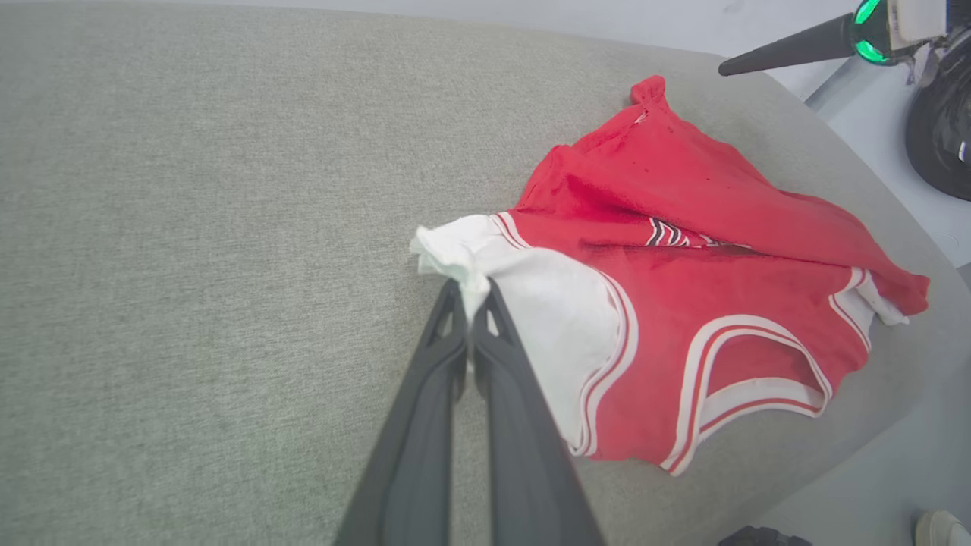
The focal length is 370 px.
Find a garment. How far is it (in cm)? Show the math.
Location: (696, 283)
Opposite edges: (567, 146), (786, 410)
Span in pixels = √((786 - 567)² + (410 - 146)²) = 343 px
Real span ≈ 23.2 cm
Distance = focal length × real span / span in pixels = 370 × 23.2 / 343 = 25.0 cm
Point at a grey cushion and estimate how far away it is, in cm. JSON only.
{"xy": [240, 141], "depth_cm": 23.0}
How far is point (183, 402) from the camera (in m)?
0.16
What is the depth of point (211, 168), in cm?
21.5
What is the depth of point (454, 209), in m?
0.24
